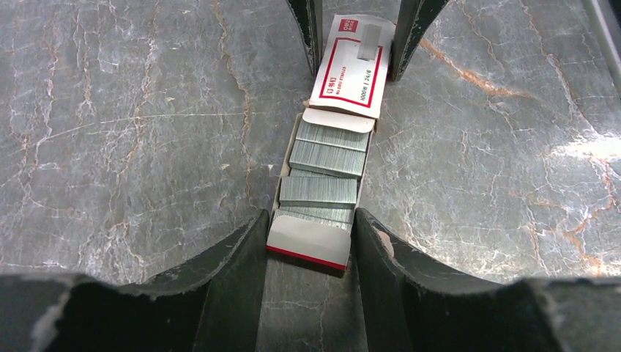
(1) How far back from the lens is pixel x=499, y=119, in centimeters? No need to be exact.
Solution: about 17 centimeters
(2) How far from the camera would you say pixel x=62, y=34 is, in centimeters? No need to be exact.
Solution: about 21 centimeters
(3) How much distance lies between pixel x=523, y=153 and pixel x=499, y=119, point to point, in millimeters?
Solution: about 23 millimeters
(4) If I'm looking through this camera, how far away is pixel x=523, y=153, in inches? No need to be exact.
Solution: about 6 inches
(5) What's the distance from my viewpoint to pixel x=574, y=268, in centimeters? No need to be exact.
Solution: about 14 centimeters
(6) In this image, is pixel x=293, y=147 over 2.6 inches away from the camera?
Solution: yep
